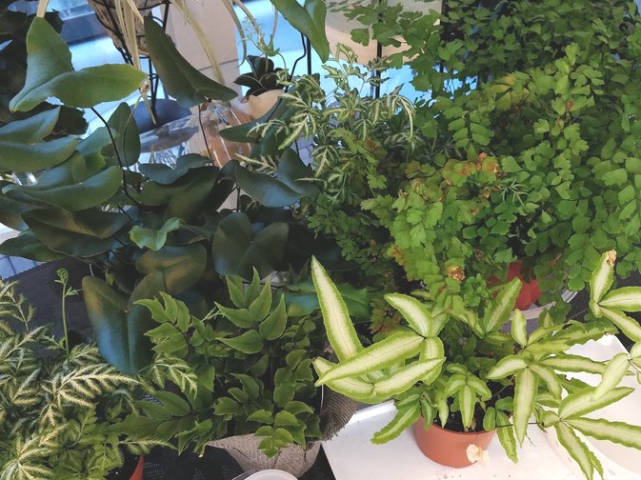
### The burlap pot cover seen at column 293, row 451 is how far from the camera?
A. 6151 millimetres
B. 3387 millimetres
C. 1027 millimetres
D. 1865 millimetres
C

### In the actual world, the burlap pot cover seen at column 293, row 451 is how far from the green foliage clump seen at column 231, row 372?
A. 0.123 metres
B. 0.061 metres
A

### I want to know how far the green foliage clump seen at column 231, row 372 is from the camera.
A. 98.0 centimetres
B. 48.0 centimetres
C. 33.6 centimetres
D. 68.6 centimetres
A

